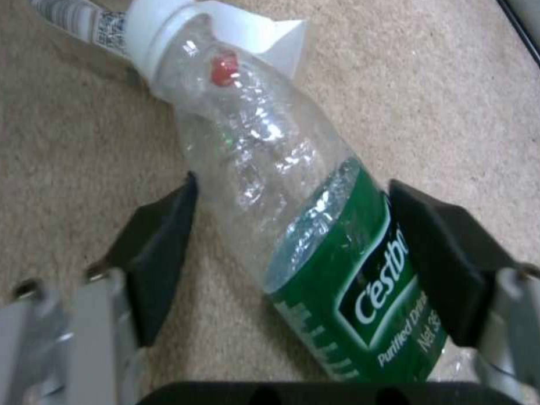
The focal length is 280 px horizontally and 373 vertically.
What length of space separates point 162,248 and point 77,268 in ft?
0.153

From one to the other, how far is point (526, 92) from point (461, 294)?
454 millimetres

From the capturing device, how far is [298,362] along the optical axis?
5.64 inches

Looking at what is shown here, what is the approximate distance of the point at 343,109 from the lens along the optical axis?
0.708 ft

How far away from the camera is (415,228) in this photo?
0.113m

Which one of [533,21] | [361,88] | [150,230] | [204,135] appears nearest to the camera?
[150,230]

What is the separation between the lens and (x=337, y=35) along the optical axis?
25.2 centimetres

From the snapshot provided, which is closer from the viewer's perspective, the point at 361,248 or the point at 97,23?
the point at 361,248

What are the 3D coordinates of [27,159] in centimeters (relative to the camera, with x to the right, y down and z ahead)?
(-10.4, -1.4, 12.1)

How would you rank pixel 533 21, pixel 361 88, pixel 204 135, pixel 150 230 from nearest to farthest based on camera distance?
1. pixel 150 230
2. pixel 204 135
3. pixel 361 88
4. pixel 533 21

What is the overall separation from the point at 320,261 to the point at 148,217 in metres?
0.064

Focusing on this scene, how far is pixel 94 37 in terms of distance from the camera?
0.441ft

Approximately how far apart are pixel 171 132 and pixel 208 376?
94 mm

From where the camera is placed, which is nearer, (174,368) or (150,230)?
(150,230)

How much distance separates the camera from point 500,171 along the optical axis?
283 millimetres

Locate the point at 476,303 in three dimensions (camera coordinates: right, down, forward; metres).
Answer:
(0.063, 0.023, 0.084)

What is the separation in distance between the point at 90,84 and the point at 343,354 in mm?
152

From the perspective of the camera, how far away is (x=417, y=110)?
10.26 inches

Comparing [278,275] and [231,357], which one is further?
[231,357]

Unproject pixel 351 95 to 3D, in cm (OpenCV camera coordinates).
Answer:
(6.5, -6.4, 22.7)

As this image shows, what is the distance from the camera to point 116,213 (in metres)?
0.129

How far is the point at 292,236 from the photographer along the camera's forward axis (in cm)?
10.9

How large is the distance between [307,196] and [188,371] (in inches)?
3.03
